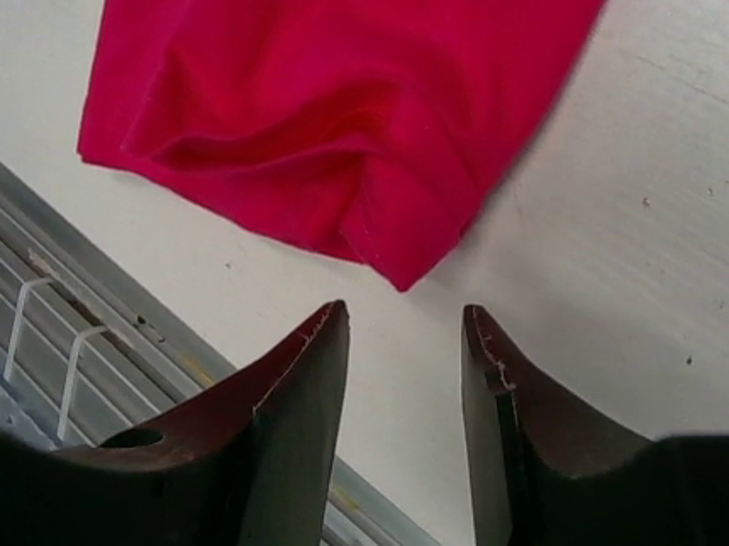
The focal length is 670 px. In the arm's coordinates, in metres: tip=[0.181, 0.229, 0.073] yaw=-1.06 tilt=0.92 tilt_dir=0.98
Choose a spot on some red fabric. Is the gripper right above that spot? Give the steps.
Red fabric: at (350, 16)
Where the gripper would land: (508, 287)
Gap right in the picture ~ -0.049 m
Gap up in the picture ~ 0.082 m
Picture right, in the arm's axes = (cos(yaw), sin(yaw)) = (cos(-1.06), sin(-1.06)) = (0.489, -0.872)
Picture up, in the arm's axes = (-sin(yaw), cos(yaw)) = (0.872, 0.489)
Move = gap right * picture right + gap up * picture up = -0.049 * (0.489, -0.872) + 0.082 * (0.872, 0.489) = (0.048, 0.083) m
Target = tip + move = (0.181, 0.229) + (0.048, 0.083) = (0.229, 0.312) m
Length of the move = sqrt(0.048**2 + 0.083**2) = 0.096 m
Lined up (within 0.02 m)? 0.096 >= 0.02, so no
